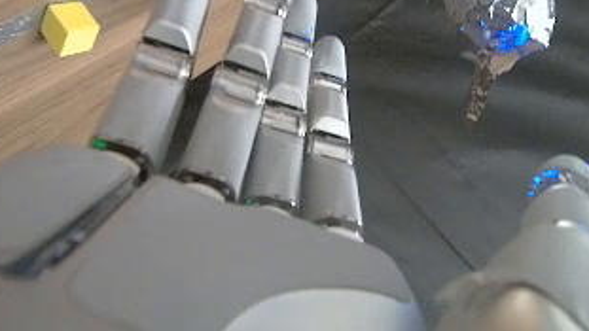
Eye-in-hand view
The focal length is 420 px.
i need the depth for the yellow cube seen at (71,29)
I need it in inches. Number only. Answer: 11.9
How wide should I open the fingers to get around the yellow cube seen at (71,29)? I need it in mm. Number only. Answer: 37
